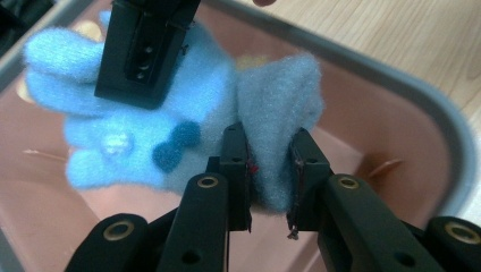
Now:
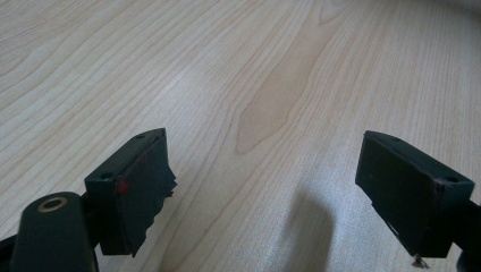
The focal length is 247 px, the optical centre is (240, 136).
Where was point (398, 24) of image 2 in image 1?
out of view
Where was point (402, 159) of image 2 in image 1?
on the gripper
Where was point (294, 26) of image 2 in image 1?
out of view
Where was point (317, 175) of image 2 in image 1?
out of view
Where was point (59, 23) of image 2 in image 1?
out of view
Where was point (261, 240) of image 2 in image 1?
out of view
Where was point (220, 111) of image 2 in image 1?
out of view
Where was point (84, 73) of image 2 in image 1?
out of view
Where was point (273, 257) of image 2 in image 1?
out of view
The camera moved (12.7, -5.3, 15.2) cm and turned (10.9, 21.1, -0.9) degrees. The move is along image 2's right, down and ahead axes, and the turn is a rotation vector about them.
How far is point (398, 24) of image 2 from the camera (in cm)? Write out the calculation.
In image 1: out of view, so can't triangulate
Estimated depth ≈ 19.6 cm
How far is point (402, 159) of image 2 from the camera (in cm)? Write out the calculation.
In image 1: it moves with the camera, so can't triangulate
Estimated depth ≈ 7.3 cm
